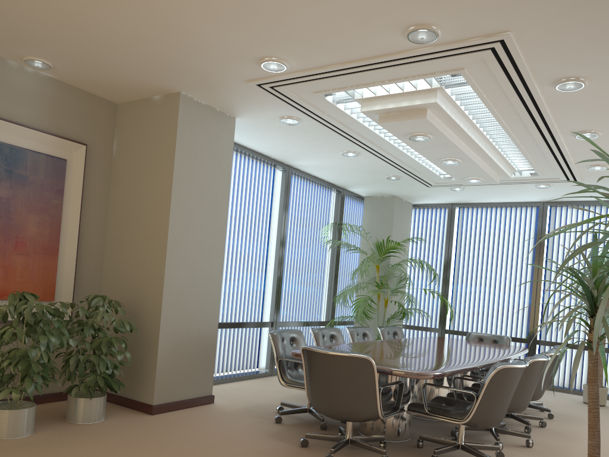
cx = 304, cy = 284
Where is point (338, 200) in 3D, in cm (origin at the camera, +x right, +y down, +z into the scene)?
(58, -142, 888)

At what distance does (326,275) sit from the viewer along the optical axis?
893cm

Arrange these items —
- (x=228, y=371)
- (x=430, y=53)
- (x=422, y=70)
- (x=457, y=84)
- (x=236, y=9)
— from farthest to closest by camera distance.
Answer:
1. (x=228, y=371)
2. (x=457, y=84)
3. (x=422, y=70)
4. (x=430, y=53)
5. (x=236, y=9)

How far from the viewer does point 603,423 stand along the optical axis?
623 centimetres

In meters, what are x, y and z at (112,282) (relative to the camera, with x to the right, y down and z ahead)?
(-1.96, -0.02, 5.33)

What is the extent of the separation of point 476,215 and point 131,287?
6.45m

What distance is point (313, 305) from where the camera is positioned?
864 cm

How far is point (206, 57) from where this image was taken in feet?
13.5

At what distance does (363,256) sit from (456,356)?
4.36m

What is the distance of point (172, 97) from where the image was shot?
16.4 ft

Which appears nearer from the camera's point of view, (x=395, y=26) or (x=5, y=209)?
(x=395, y=26)

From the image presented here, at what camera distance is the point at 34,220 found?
4.75m

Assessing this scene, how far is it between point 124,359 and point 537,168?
17.6 ft

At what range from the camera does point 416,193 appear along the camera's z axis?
28.9 feet

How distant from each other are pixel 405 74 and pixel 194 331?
308cm

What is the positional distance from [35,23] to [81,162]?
1.49 metres

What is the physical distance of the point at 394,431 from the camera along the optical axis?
4.68 m

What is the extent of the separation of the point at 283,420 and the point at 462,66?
11.4 ft

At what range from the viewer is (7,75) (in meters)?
4.51

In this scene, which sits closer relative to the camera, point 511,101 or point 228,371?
point 511,101

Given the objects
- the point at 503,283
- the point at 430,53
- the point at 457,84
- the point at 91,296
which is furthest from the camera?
the point at 503,283

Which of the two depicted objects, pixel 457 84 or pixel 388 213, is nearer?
pixel 457 84

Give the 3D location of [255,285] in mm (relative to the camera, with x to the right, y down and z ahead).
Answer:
(-680, 22, 7269)
